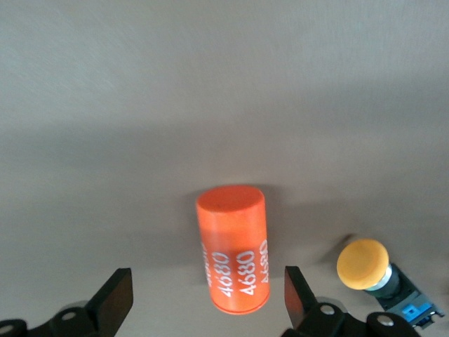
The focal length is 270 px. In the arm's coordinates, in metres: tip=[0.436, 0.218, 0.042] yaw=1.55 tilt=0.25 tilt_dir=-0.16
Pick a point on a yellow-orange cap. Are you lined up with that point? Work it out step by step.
Yellow-orange cap: pixel (362, 265)
Going straight down, the gripper lands at: (211, 261)
Error right in the picture ≈ 0.105 m
Error up in the picture ≈ -0.014 m
Picture right, in the arm's axes = (cos(yaw), sin(yaw)) = (cos(1.55), sin(1.55)) = (0.021, 1.000)
Picture up, in the arm's axes = (-sin(yaw), cos(yaw)) = (-1.000, 0.021)
Move = error right × picture right + error up × picture up = 0.105 × (0.021, 1.000) + (-0.014) × (-1.000, 0.021) = (0.016, 0.105) m
Goal = tip + move = (0.436, 0.218) + (0.016, 0.105) = (0.452, 0.323) m
Length of the move = √(0.016² + 0.105²) = 0.106 m
Lined up (within 0.02 m)? 0.106 ≥ 0.02, so no
